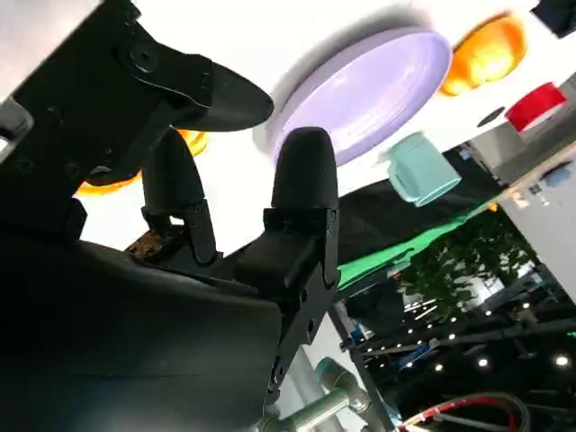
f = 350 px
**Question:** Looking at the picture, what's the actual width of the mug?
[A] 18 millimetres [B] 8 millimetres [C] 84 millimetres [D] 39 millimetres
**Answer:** [C]

